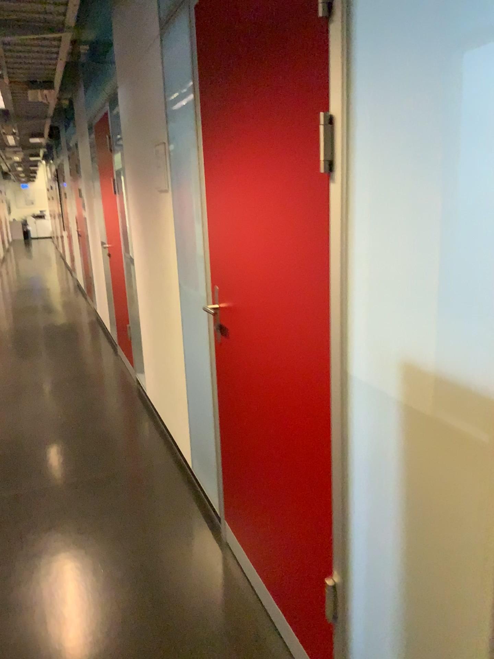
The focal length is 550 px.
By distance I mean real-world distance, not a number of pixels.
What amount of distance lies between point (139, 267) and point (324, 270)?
240 cm

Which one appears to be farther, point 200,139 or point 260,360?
point 200,139

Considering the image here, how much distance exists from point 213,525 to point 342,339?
1.52 meters

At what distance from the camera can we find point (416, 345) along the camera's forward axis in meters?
0.98

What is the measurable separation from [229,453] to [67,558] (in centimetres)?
83

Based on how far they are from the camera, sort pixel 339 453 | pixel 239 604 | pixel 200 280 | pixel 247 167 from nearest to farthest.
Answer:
pixel 339 453 < pixel 247 167 < pixel 239 604 < pixel 200 280

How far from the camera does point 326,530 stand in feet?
4.56

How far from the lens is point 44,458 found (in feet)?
10.5

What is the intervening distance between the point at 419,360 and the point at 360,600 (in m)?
0.68

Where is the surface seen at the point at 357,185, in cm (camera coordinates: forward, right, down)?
(111, 23, -28)

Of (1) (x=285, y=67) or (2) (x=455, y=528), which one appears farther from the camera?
(1) (x=285, y=67)

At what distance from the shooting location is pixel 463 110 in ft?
2.64

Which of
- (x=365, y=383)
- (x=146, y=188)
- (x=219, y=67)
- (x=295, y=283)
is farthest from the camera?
(x=146, y=188)

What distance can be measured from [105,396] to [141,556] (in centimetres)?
201

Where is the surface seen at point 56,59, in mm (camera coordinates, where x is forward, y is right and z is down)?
(3400, -1176, -1633)

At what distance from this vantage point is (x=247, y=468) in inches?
77.7

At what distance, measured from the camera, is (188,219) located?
7.72 feet

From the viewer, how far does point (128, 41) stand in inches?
116

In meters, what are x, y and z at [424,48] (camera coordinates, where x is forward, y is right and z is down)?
(0.87, 0.28, -0.43)

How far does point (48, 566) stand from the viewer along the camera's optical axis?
2250 mm

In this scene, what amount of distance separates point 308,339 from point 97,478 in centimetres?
199

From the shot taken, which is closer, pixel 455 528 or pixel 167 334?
pixel 455 528

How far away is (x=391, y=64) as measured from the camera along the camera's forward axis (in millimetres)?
955
